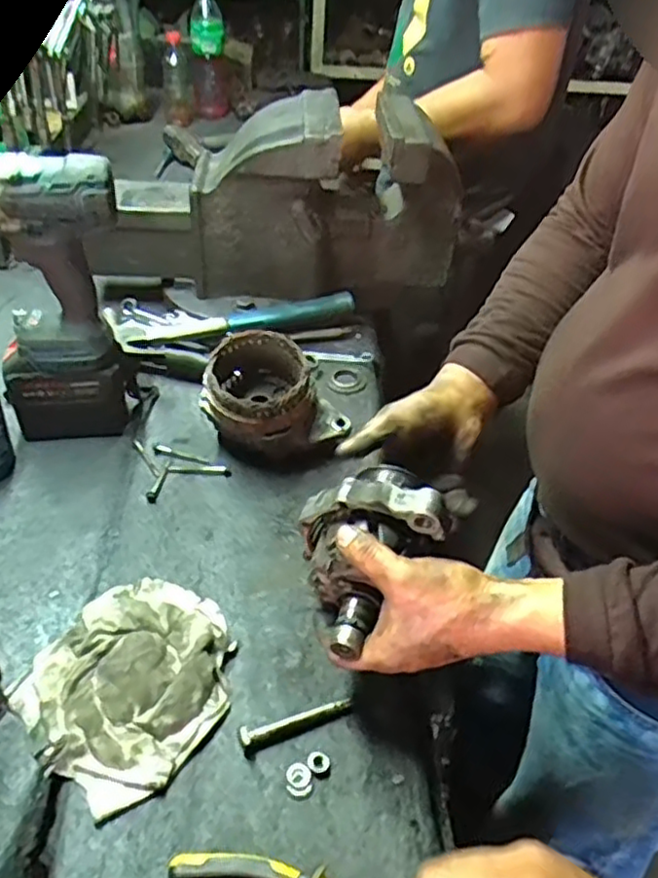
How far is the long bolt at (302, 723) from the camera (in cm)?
53.7
